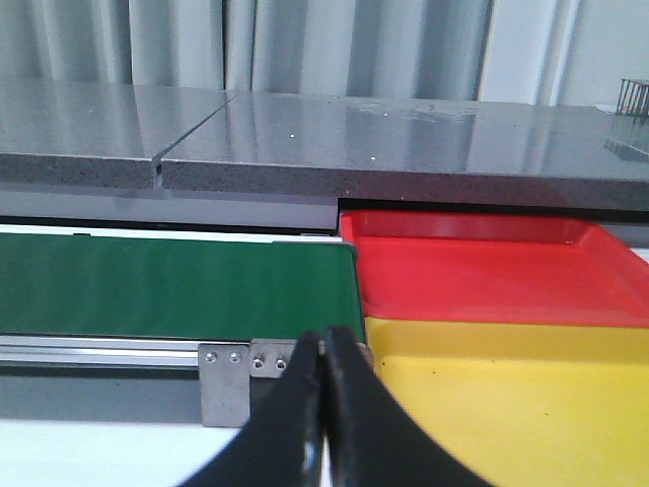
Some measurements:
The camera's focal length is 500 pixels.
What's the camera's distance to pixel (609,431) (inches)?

About 13.8 in

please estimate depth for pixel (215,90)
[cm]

About 117.3 cm

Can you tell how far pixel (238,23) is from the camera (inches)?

About 45.6 in

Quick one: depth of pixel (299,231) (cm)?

About 66.3 cm

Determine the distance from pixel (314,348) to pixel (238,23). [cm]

About 118.5 cm

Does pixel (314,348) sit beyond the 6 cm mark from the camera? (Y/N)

Y

